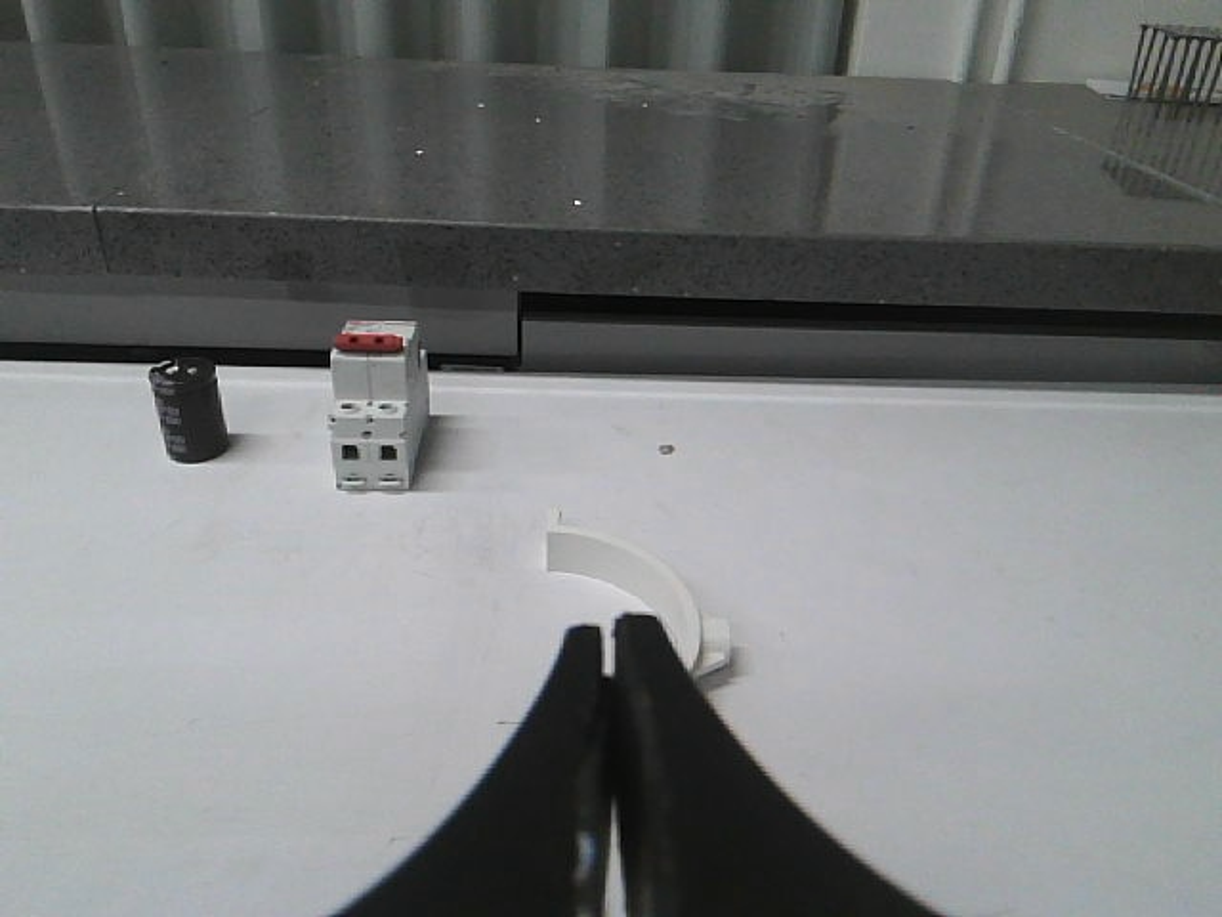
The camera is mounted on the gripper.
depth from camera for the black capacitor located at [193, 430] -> about 46.6 centimeters
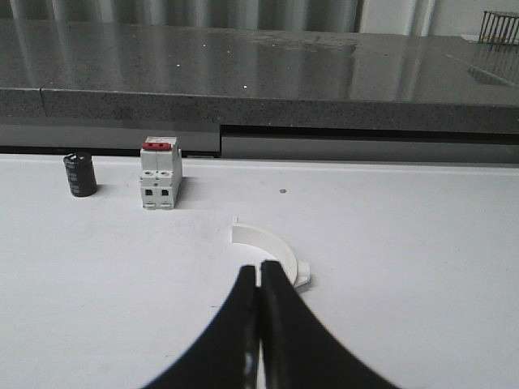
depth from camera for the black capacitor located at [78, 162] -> about 45.4 centimeters
